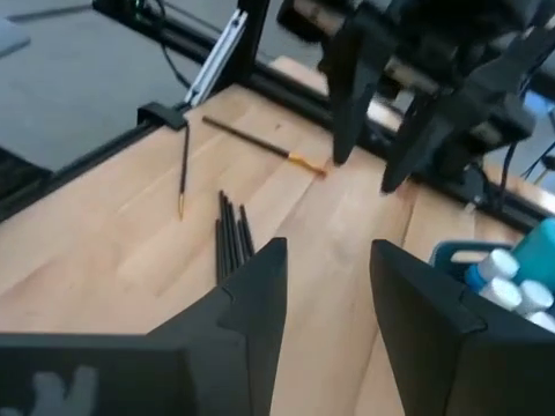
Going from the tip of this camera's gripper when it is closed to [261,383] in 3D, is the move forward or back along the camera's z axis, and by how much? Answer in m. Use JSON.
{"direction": "back", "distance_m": 0.036}

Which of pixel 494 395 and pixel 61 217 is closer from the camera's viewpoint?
pixel 494 395

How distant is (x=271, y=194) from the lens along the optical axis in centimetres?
44.3

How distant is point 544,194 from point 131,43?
230.9cm

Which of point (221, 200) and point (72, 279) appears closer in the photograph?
point (72, 279)

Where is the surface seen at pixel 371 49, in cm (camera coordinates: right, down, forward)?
(5.5, -9.3, 21.6)

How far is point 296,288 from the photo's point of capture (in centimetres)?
35.9

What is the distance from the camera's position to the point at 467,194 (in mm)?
526

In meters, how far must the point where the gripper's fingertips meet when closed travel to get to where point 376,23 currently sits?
0.167

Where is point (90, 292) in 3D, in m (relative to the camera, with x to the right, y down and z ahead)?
(-0.147, 0.067, 0.303)

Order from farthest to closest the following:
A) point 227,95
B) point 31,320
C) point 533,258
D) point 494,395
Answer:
point 227,95 > point 533,258 > point 31,320 > point 494,395

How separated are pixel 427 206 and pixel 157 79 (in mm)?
1906

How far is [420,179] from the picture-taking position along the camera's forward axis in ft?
1.817

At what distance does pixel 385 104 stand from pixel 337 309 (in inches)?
18.60

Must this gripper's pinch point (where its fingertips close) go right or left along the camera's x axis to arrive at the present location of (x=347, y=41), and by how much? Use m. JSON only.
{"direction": "right", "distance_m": 0.025}

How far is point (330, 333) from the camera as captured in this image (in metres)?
0.334

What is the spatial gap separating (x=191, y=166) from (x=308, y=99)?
0.833ft

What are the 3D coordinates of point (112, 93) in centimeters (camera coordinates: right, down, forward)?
(-79.6, -55.8, 186.3)

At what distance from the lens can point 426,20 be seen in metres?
0.220

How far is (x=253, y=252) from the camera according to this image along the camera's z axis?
371mm

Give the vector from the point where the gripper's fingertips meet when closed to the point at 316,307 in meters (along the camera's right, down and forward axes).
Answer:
(0.020, 0.075, 0.242)

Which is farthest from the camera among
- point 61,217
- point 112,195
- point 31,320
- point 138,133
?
point 138,133

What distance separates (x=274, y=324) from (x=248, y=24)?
54.2cm

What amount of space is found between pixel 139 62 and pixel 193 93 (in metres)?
1.839

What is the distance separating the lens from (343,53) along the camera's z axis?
0.736 ft

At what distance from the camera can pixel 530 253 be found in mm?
310
